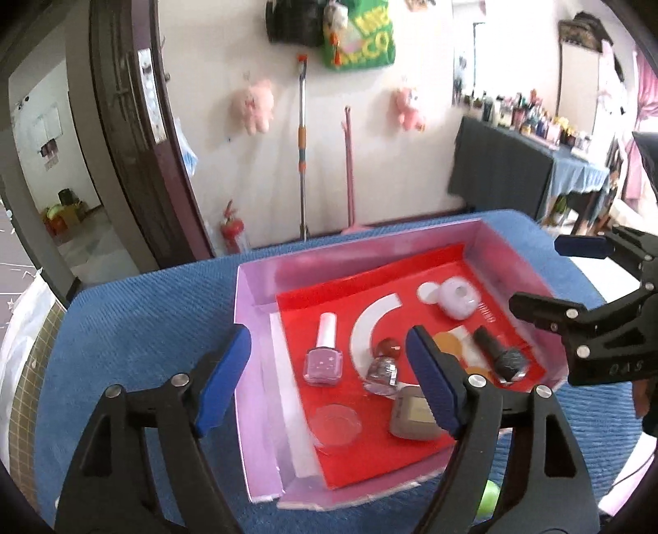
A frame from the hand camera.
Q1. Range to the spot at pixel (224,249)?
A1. 132.6 centimeters

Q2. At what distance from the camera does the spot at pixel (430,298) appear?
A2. 28.8 centimeters

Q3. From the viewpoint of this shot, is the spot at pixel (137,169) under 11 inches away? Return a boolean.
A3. False

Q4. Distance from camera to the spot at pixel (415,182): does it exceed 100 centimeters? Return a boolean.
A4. True

